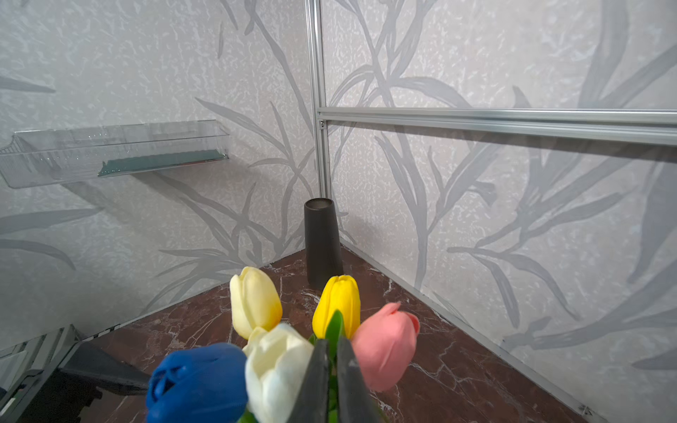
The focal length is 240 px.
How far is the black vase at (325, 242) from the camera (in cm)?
58.6
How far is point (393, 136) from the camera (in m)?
0.563
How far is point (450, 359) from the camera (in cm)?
44.0
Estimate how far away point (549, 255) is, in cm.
37.4
